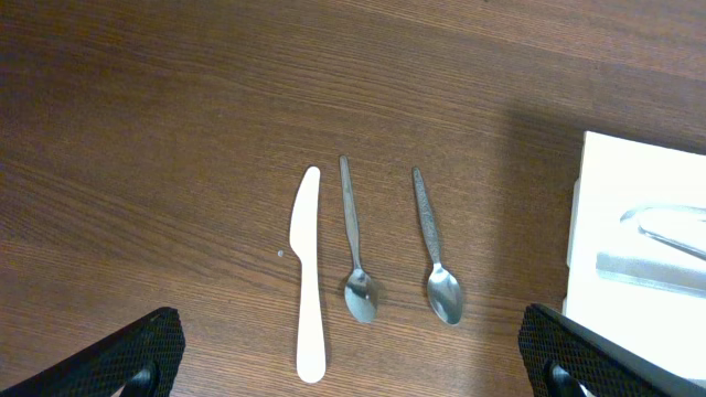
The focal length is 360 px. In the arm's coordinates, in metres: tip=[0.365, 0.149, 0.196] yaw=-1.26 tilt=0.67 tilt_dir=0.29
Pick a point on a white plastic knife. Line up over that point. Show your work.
White plastic knife: pixel (302, 227)
Where the gripper would land: (347, 292)
Error right in the picture ≈ -0.038 m
Error up in the picture ≈ 0.053 m
Picture right, in the arm's axes = (cos(yaw), sin(yaw)) = (cos(-1.26), sin(-1.26)) = (0.306, -0.952)
Picture up, in the arm's axes = (-sin(yaw), cos(yaw)) = (0.952, 0.306)
Move = error right × picture right + error up × picture up = -0.038 × (0.306, -0.952) + 0.053 × (0.952, 0.306) = (0.039, 0.052) m
Target = tip + move = (0.365, 0.149) + (0.039, 0.052) = (0.404, 0.201) m
Distance to move = √(0.039² + 0.052²) = 0.065 m
Lined up to begin with (within 0.02 m)? 0.065 ≥ 0.02, so no
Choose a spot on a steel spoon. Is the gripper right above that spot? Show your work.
Steel spoon: pixel (445, 292)
Where the gripper would land: (347, 292)
Error right in the picture ≈ 0.081 m
Error up in the picture ≈ 0.000 m
Picture right, in the arm's axes = (cos(yaw), sin(yaw)) = (cos(-1.26), sin(-1.26)) = (0.306, -0.952)
Picture up, in the arm's axes = (-sin(yaw), cos(yaw)) = (0.952, 0.306)
Move = error right × picture right + error up × picture up = 0.081 × (0.306, -0.952) + 0.000 × (0.952, 0.306) = (0.025, -0.077) m
Target = tip + move = (0.365, 0.149) + (0.025, -0.077) = (0.390, 0.072) m
Distance to move = √(0.025² + (-0.077)²) = 0.081 m
Lined up (within 0.02 m)? 0.081 ≥ 0.02, so no
